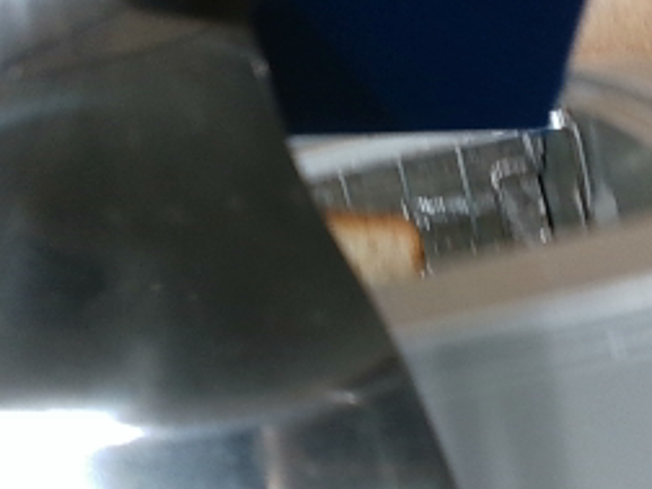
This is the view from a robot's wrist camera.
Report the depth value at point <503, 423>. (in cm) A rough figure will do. 14 cm.
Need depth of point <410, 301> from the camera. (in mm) 143 mm.
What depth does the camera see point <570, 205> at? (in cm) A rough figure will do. 27 cm.
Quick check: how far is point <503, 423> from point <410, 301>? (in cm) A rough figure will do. 3 cm.
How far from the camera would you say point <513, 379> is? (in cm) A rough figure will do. 13 cm.
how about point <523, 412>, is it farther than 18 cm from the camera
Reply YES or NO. NO.
